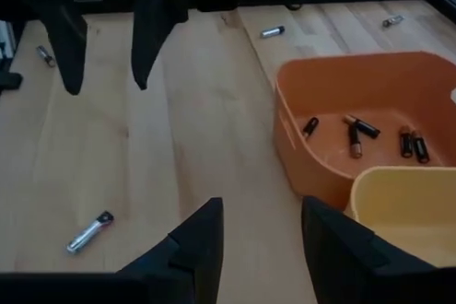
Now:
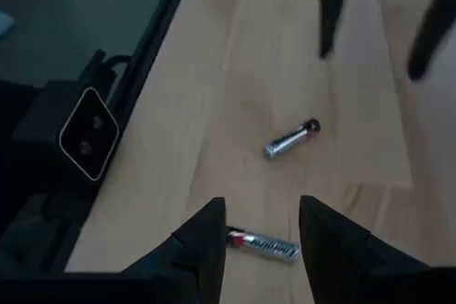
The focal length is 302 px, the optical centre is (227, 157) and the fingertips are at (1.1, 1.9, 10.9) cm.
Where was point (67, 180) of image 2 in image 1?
out of view
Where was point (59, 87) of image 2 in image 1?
out of view
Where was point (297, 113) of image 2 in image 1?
[97, 206]
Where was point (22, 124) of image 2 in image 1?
out of view
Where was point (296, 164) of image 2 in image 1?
[95, 251]
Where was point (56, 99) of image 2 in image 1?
out of view
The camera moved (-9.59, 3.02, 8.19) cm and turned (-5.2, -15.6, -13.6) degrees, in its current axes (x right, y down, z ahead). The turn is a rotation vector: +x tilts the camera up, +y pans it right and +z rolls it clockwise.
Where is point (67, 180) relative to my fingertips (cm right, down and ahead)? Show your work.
Match in image 1: out of view, so can't triangulate
Depth by eye ≈ 17.1 cm
Right of the camera = (x - centre x) * depth / focal length = (67 - 227) * 17.1 / 302 = -9.1 cm
Down from the camera = (y - centre y) * depth / focal length = (180 - 157) * 17.1 / 302 = 1.3 cm
Offset = (right, down, depth) - fingertips = (-9.1, 1.3, 17.1) - (1.1, 1.9, 10.9) = (-10.2, -0.6, 6.2) cm
Between the fingers? no
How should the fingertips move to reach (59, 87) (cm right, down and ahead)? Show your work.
Match in image 1: out of view, so can't triangulate
Depth by eye ≈ 15.6 cm
Right of the camera = (x - centre x) * depth / focal length = (59 - 227) * 15.6 / 302 = -8.7 cm
Down from the camera = (y - centre y) * depth / focal length = (87 - 157) * 15.6 / 302 = -3.6 cm
Offset = (right, down, depth) - fingertips = (-8.7, -3.6, 15.6) - (1.1, 1.9, 10.9) = (-9.8, -5.5, 4.7) cm
Between the fingers? no
